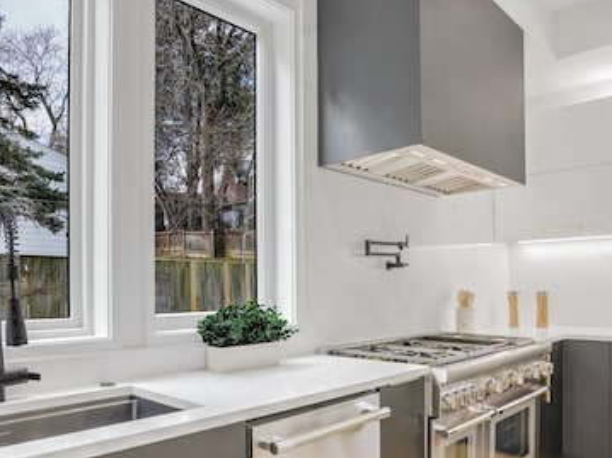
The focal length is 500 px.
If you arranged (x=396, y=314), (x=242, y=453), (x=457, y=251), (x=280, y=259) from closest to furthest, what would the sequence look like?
(x=242, y=453) < (x=280, y=259) < (x=396, y=314) < (x=457, y=251)

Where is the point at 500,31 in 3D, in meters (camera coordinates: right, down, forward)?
(1.02, -1.02, 2.72)

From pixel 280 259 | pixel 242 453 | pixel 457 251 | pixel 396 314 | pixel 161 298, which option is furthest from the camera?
pixel 457 251

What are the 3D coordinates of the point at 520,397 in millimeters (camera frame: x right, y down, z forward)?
(1086, 856, 2438)

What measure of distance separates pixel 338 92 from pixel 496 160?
92 cm

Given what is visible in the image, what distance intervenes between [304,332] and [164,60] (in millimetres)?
1282

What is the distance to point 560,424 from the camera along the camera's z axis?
2962 mm

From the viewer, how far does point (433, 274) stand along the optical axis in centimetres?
312

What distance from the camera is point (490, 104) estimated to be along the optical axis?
260 centimetres

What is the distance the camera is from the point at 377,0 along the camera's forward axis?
7.48ft

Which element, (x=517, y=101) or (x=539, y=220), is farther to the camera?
(x=539, y=220)

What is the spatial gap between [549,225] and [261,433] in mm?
2828

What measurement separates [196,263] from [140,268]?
348mm

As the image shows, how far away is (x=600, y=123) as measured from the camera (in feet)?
10.7

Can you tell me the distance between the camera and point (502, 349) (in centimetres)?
237

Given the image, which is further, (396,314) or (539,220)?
(539,220)

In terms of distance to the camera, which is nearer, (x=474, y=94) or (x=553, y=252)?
(x=474, y=94)

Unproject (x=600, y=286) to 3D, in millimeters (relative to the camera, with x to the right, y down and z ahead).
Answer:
(2071, 416, 3456)

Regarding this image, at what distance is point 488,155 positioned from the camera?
101 inches

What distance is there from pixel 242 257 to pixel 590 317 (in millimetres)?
2656

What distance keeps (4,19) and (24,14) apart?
71mm

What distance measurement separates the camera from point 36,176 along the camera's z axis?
170 centimetres

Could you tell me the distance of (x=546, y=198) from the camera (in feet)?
11.3
